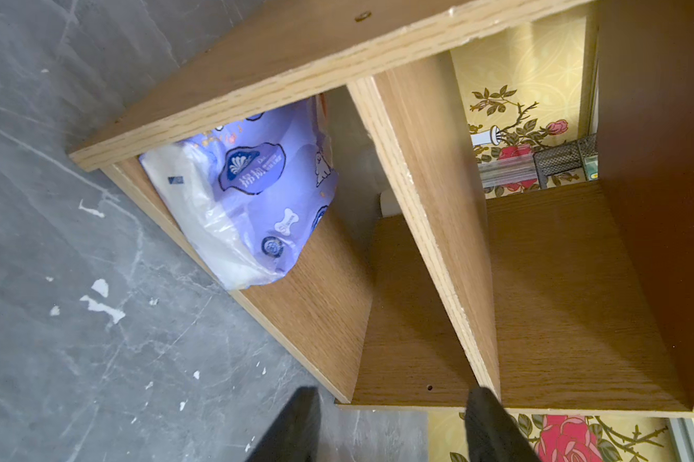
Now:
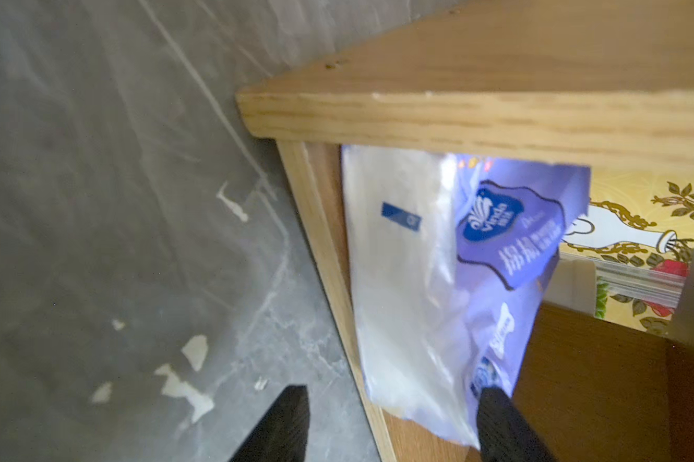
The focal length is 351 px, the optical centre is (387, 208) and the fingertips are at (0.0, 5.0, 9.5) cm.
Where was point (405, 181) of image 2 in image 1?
[170, 162]
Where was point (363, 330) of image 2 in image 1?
[197, 249]
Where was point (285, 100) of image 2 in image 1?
[93, 149]
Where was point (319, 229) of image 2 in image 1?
[148, 206]
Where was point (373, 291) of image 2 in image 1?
[185, 223]
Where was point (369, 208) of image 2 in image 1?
[165, 184]
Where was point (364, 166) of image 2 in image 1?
[153, 164]
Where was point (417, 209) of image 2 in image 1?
[179, 173]
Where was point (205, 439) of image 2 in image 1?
[127, 332]
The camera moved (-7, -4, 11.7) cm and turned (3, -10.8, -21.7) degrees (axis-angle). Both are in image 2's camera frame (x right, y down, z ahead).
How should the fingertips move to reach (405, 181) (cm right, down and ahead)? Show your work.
Match in image 1: (170, 162)
Lens distortion: small
Corrected for the turn = (170, 162) rotated by (-3, 10.8, 21.7) degrees = (278, 125)
Disparity in x = 278 − 405 = -127 px
Pixels from centre = 278 − 387 = -109 px
Depth = (focal length × move right − pixels from centre × move ahead) ÷ disparity = (351 × (-7) − (-109) × 11.7) ÷ (-127) = (-2457 − (-1275.3)) ÷ (-127) = -1181.7 ÷ (-127) = 9.3 cm
Right of the camera = (x − centre x) × depth ÷ focal length = (405 − 387) × 9.3 ÷ 351 = 0.5 cm
Down from the camera = (y − centre y) × depth ÷ focal length = (181 − 208) × 9.3 ÷ 351 = -0.7 cm
From the fingertips = (right, down, depth) − fingertips = (0.5, -0.7, 9.3) − (0.0, 5.0, 9.5) = (0.5, -5.7, -0.2) cm
Would closing now pinch that exact spot? no
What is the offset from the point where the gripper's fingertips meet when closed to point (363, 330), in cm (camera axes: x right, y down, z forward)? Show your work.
Match in image 1: (197, 249)
Lens distortion: small
Corrected for the turn = (197, 249) rotated by (-3, 10.8, 21.7) degrees = (269, 207)
Disparity in y = 207 − 330 = -123 px
Pixels from centre = 207 − 208 = -1 px
Depth = (focal length × move down − pixels from centre × move ahead) ÷ disparity = (351 × (-4) − (-1) × 11.7) ÷ (-123) = (-1404 − (-11.7)) ÷ (-123) = -1392.3 ÷ (-123) = 11.3 cm
Right of the camera ≈ -0.8 cm
Down from the camera ≈ 3.7 cm
From the fingertips = (right, down, depth) − fingertips = (-0.8, 3.7, 11.3) − (0.0, 5.0, 9.5) = (-0.8, -1.3, 1.8) cm
Would closing now pinch that exact spot? no
